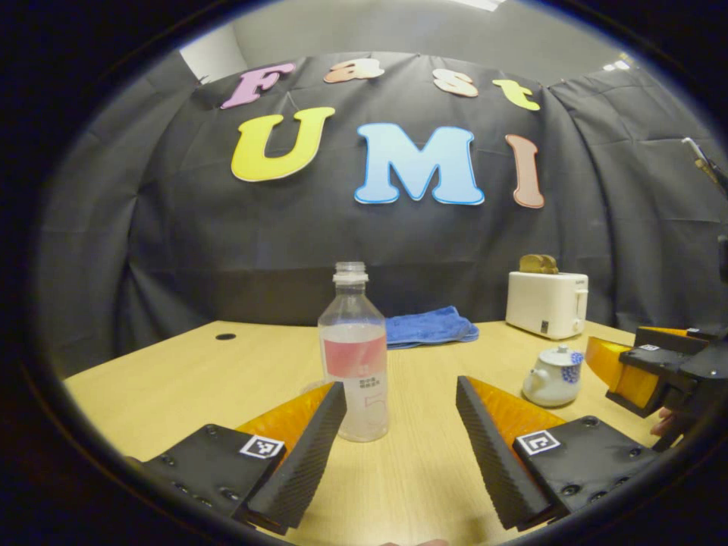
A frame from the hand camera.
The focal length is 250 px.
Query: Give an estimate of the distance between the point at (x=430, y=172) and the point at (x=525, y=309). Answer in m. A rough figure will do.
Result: 0.50
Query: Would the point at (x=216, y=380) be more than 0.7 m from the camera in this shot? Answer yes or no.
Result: no
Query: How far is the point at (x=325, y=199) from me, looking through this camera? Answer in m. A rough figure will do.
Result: 0.65
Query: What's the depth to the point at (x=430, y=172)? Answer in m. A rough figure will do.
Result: 0.61
